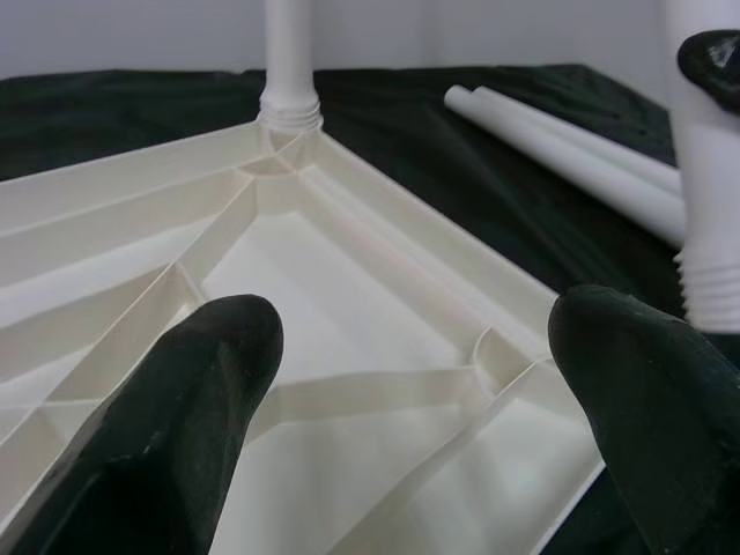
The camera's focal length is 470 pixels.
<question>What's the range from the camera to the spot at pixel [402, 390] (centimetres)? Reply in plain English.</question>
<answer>It's 20.7 cm away.</answer>
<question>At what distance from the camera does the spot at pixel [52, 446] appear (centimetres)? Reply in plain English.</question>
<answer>I'd say 16.4 cm.</answer>
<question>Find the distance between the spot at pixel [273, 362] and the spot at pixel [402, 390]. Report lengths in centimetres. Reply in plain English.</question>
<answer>Straight line: 12.0 cm.</answer>
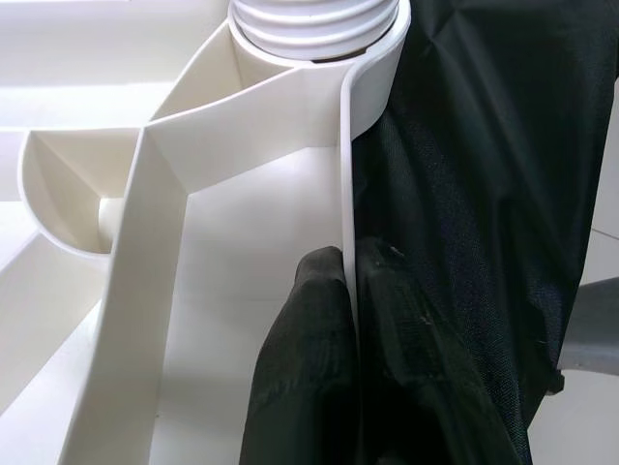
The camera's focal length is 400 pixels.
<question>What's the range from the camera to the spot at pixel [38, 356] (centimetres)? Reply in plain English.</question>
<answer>It's 13.0 cm away.</answer>
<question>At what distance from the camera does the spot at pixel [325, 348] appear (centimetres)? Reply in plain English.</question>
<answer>I'd say 6.0 cm.</answer>
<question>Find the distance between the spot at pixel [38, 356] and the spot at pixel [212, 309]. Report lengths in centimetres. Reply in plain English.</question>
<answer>Straight line: 6.0 cm.</answer>
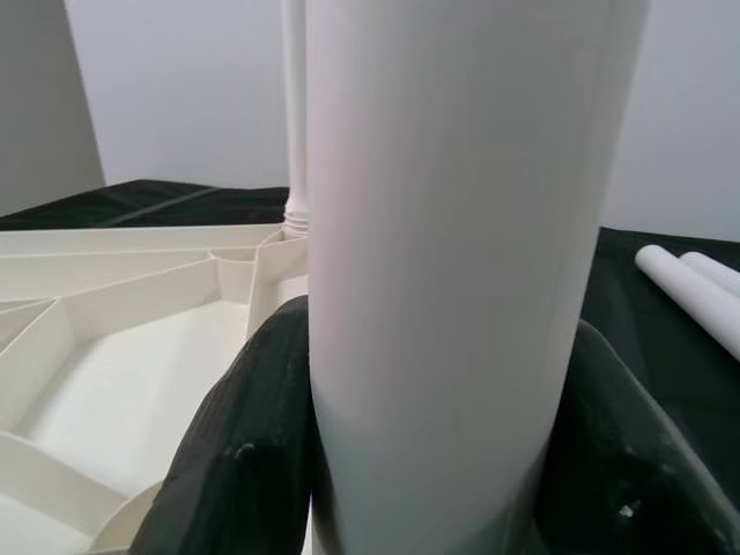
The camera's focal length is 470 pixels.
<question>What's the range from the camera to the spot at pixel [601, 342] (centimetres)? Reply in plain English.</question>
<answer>It's 6.9 cm away.</answer>
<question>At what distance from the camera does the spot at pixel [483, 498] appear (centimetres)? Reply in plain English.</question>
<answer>I'd say 6.0 cm.</answer>
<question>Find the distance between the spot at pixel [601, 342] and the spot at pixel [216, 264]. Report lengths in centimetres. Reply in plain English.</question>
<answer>Straight line: 30.5 cm.</answer>
